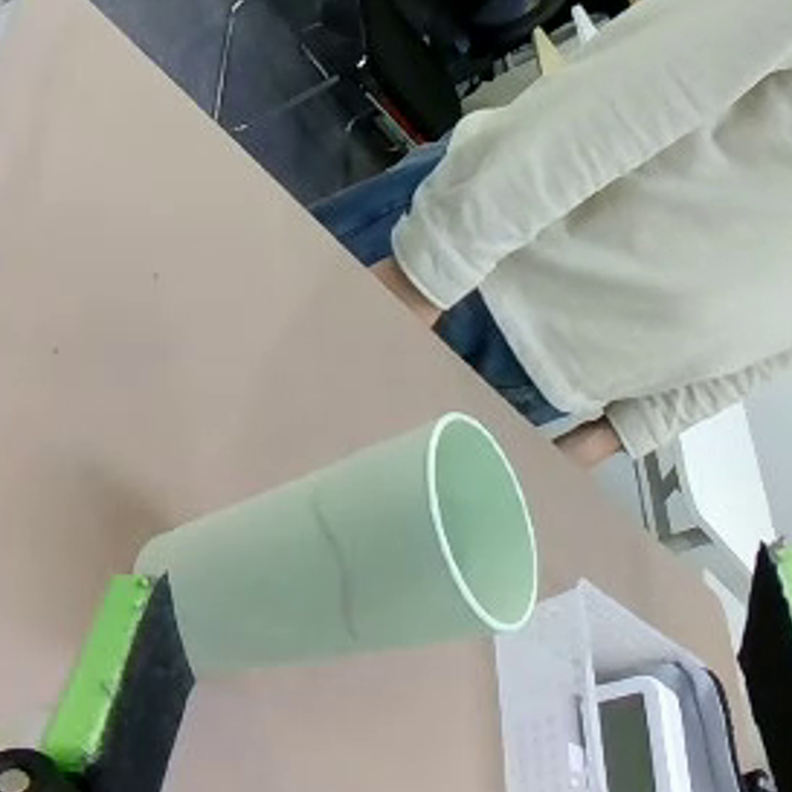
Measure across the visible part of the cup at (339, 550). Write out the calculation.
Actual span ≈ 7.5 cm
Endpoints: (307, 474), (380, 648)
Span in the image = √((380 − 307)² + (648 − 474)²) = 189 px
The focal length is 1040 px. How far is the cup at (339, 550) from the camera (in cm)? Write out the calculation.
Distance = focal length × actual span ÷ span in the image = 1040 × 7.5 ÷ 189 = 41.3 cm
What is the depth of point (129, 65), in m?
0.583
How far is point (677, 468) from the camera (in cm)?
150.6
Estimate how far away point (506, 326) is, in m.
0.937
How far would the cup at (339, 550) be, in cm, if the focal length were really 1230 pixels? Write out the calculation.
Distance = focal length × actual span ÷ span in the image = 1230 × 7.5 ÷ 189 = 48.8 cm
